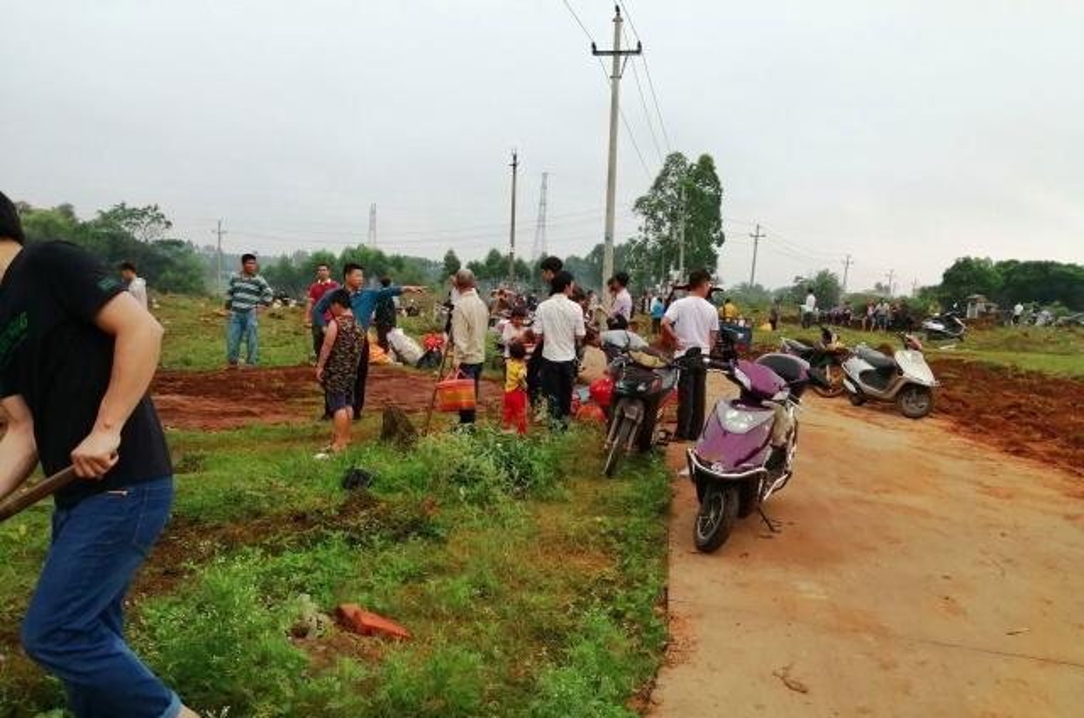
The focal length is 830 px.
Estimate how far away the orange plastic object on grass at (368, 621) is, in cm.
389.1
